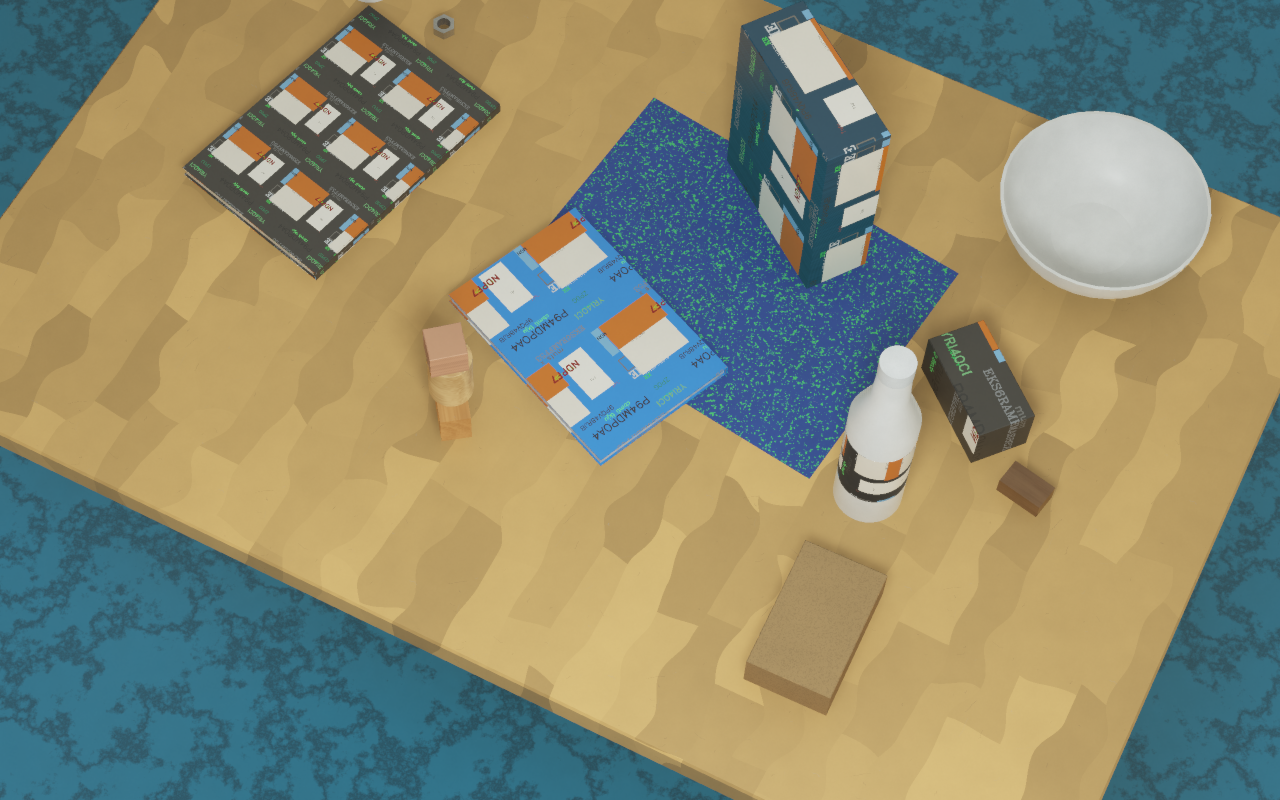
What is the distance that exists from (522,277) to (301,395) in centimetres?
22.3

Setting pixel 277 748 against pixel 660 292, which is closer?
pixel 660 292

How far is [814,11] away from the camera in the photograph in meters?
3.542

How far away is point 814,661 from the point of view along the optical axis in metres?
2.175

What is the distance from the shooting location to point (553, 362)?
2330 mm

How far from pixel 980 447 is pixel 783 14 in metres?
0.407

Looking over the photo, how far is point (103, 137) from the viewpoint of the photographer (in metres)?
2.440

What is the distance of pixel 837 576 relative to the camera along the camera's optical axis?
2211mm

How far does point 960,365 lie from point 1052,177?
9.52 inches

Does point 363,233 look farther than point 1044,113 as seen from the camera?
No

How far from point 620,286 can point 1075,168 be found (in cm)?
43.5

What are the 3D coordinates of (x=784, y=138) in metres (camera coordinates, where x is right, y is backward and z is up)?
(0.124, -2.277, 0.224)

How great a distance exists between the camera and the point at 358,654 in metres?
3.092

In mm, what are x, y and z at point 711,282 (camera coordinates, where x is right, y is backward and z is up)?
(64, -2386, 105)

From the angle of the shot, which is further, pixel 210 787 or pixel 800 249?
pixel 210 787

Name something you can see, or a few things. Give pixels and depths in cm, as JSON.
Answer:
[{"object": "box", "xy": [977, 391], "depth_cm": 228.2}]

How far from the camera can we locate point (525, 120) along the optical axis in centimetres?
246.3

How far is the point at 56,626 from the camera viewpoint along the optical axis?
309.7 cm
